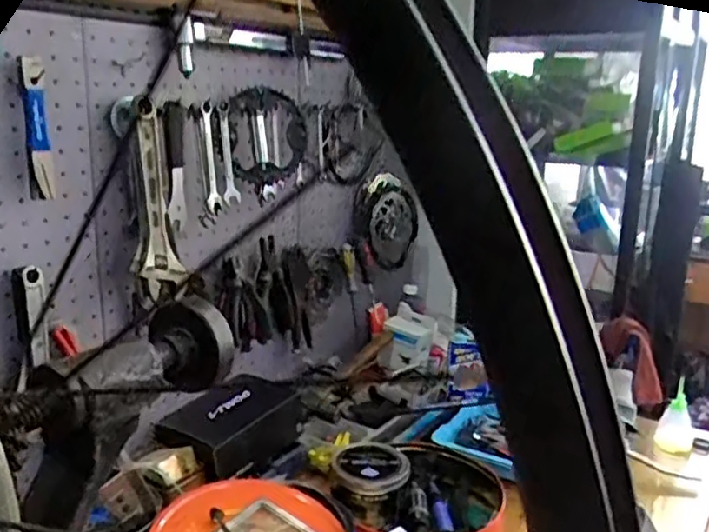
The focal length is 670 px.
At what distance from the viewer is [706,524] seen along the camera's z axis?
3.996ft

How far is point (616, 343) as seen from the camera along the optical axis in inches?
54.87

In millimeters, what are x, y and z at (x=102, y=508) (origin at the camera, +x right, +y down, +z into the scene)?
(-343, 331, 917)

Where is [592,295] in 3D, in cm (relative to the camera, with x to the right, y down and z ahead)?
(57.2, 7.0, 162.1)

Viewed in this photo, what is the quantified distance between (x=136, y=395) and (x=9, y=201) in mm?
593

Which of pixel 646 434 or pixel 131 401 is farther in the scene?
pixel 646 434

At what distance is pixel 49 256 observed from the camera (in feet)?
2.999

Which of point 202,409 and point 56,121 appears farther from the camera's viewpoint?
point 202,409

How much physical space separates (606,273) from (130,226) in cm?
107.6

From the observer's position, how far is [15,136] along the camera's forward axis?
83.9cm

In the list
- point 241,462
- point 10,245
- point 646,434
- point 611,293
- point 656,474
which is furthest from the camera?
point 611,293

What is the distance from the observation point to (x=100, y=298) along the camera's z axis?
99.9cm

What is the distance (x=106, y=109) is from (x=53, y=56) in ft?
0.312

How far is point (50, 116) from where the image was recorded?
0.874 metres

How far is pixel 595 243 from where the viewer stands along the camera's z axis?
58.70 inches

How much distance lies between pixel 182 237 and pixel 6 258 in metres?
0.260

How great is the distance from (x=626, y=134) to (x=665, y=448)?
0.629 meters

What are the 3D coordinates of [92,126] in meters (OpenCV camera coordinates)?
(-0.360, -0.192, 0.926)

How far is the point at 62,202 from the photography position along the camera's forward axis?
0.907 m

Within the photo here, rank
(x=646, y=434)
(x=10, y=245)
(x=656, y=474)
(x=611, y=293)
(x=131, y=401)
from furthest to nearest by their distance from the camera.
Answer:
(x=611, y=293)
(x=646, y=434)
(x=656, y=474)
(x=10, y=245)
(x=131, y=401)

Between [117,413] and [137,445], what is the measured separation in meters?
0.765

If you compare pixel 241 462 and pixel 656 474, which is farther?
pixel 656 474

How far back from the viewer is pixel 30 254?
2.918ft
